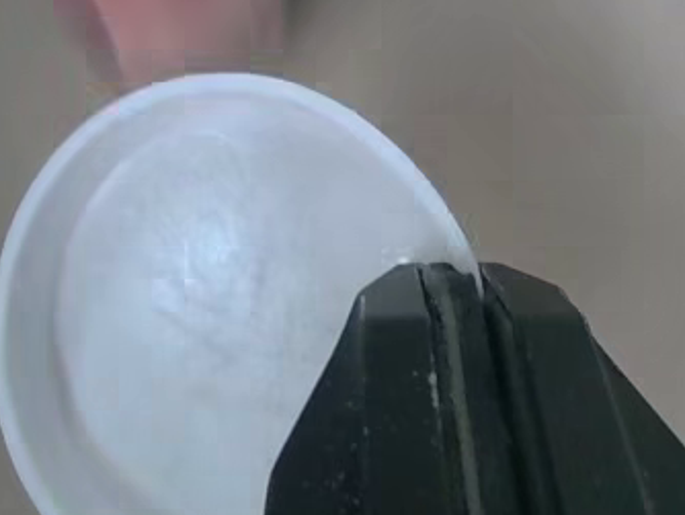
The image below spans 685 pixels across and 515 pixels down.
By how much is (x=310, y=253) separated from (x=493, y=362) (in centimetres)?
4.2

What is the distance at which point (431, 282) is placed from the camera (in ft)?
0.299

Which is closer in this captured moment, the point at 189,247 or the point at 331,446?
the point at 331,446

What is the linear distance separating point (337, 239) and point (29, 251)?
0.042 meters

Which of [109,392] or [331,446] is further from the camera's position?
[109,392]

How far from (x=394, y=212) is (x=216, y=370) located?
0.105 feet

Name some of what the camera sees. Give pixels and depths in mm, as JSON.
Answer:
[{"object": "pinched lid", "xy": [187, 317], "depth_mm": 110}]

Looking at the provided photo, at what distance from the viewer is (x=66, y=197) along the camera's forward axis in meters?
0.112

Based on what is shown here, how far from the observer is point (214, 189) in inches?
4.37

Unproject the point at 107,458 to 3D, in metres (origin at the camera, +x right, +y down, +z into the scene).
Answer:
(-0.031, 0.027, 0.110)

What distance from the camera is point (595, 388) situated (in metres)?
0.067

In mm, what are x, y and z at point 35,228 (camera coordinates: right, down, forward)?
(-42, -4, 112)

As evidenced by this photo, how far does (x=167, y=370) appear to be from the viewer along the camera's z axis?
11.0cm

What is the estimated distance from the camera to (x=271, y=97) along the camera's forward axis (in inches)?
4.30

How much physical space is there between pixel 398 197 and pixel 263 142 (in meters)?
0.020

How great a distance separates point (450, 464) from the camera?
0.062m

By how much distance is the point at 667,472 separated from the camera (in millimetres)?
63
